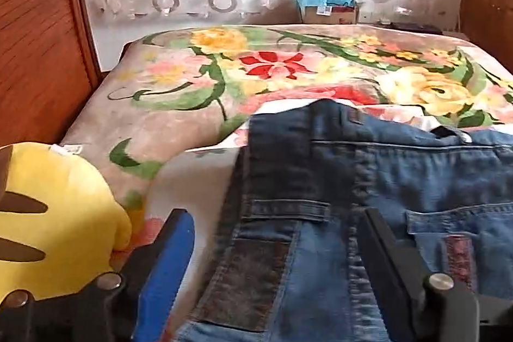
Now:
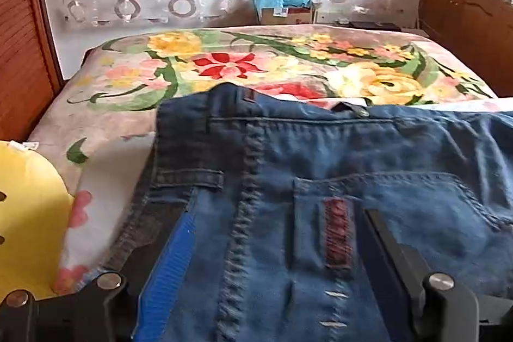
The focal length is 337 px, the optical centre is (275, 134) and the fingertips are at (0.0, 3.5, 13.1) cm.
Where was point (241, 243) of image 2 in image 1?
[365, 290]
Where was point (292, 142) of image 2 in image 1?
[403, 171]
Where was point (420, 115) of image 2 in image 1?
out of view
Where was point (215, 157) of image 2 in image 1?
[319, 186]
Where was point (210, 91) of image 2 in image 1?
[307, 106]
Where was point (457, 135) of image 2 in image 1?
out of view
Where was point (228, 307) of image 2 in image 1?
out of view
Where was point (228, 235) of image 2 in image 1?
[345, 279]
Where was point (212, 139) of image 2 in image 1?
[314, 164]
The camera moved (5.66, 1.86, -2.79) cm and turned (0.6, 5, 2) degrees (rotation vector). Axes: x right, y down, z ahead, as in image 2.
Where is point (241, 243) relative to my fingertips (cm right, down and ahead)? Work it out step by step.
Same point in image 1: (365, 290)
Lens distortion: too large to triangulate
Depth ≈ 19.7 cm
Right of the camera ≈ -2.1 cm
Down from the camera ≈ 6.6 cm
Offset = (right, down, depth) − fingertips = (-2.1, 6.6, 19.7) − (0.0, 3.5, 13.1) = (-2.1, 3.1, 6.6) cm
Between the fingers? no
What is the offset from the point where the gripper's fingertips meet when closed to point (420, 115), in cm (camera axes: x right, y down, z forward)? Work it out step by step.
Same point in image 1: out of view, so can't triangulate
Depth ≈ 27.8 cm
Right of the camera ≈ 12.8 cm
Down from the camera ≈ -1.7 cm
Offset = (right, down, depth) − fingertips = (12.8, -1.7, 27.8) − (0.0, 3.5, 13.1) = (12.8, -5.2, 14.7) cm
Between the fingers? no
